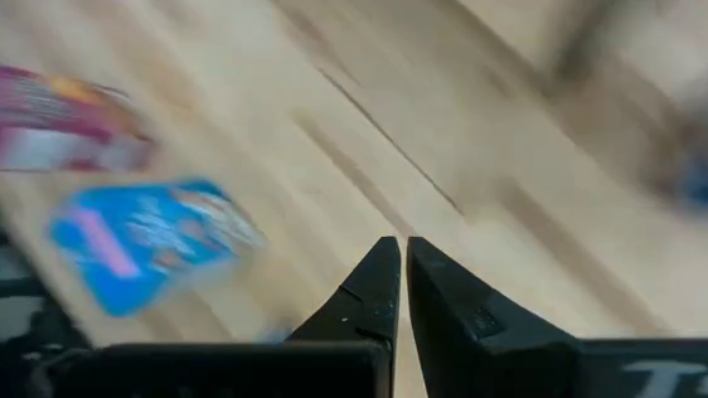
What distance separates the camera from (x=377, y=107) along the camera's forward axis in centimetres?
31.8

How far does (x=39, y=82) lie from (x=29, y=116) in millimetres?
50

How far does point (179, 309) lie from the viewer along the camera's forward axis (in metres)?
0.398

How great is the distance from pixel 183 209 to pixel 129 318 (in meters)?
0.187

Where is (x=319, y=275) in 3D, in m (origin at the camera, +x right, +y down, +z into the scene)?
(-0.028, 0.063, 0.344)

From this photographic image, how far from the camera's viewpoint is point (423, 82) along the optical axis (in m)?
0.304

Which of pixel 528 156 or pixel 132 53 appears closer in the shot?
pixel 528 156

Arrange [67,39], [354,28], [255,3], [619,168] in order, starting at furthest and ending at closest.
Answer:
[67,39] → [255,3] → [354,28] → [619,168]

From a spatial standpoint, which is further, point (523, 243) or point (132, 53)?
point (132, 53)

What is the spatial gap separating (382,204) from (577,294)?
0.496 feet

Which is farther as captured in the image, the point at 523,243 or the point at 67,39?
the point at 67,39

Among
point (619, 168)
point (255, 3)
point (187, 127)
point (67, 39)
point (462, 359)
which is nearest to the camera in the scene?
point (462, 359)

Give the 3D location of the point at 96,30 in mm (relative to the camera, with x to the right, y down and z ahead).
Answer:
(-261, -171, 419)

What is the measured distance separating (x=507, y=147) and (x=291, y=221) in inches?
7.15

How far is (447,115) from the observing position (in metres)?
0.299

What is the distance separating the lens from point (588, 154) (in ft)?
0.876

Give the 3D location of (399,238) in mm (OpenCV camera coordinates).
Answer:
(36, 30, 317)

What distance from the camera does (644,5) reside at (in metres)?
0.215

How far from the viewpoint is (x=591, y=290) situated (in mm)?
271

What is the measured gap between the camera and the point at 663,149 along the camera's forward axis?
9.87 inches

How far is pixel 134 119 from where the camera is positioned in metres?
0.375

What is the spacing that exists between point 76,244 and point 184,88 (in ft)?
0.592

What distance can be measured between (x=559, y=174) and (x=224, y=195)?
0.267 meters
